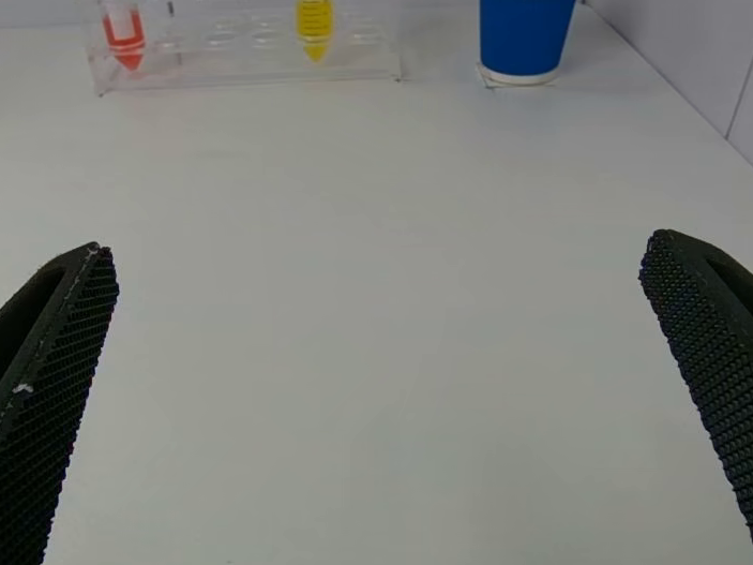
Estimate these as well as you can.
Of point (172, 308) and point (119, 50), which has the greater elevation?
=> point (119, 50)
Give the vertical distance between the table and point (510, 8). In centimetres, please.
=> 5.9
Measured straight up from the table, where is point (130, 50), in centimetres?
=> 2.9
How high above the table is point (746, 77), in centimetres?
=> 4.0
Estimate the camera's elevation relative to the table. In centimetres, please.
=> 21.7
